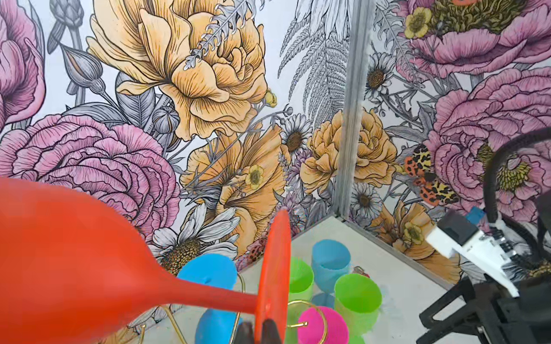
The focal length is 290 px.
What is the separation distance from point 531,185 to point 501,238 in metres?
0.407

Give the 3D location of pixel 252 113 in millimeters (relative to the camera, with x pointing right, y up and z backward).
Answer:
(-57, 125, -661)

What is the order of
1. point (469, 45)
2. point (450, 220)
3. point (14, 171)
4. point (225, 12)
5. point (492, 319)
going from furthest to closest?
point (469, 45) → point (225, 12) → point (14, 171) → point (450, 220) → point (492, 319)

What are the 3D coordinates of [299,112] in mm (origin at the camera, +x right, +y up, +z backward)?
(60, 145, -760)

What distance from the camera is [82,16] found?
0.407 m

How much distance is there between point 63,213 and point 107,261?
0.092ft

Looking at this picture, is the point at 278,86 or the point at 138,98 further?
the point at 278,86

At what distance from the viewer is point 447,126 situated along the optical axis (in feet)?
2.305

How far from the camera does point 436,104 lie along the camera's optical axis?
708 millimetres

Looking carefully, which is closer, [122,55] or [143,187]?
[122,55]

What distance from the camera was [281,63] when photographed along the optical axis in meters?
0.665

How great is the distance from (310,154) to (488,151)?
0.411 meters

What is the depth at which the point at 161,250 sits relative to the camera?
62.2 centimetres

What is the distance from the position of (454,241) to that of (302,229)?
25.46 inches

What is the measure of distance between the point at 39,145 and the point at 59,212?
0.408m

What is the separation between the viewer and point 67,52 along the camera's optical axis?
40.8 cm

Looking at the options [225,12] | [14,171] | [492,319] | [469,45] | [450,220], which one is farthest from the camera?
[469,45]

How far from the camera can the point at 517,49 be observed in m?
0.567

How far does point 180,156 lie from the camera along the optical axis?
578 millimetres

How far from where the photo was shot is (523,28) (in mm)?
554

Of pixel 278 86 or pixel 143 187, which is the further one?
pixel 278 86

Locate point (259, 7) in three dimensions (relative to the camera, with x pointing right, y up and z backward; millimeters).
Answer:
(-34, 309, -585)

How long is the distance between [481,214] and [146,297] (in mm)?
349
